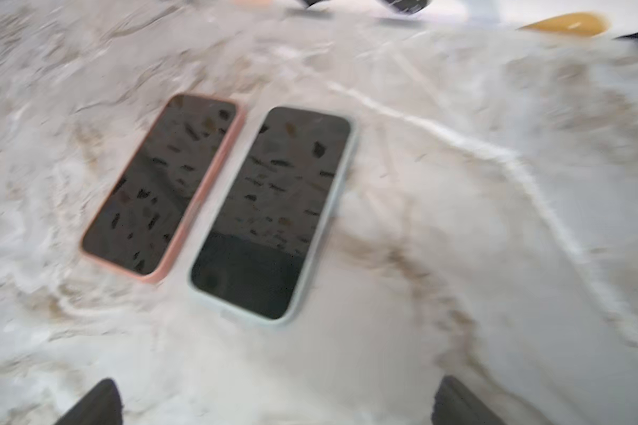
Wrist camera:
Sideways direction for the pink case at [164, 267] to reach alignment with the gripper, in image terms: right.
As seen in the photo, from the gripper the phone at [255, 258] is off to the left.
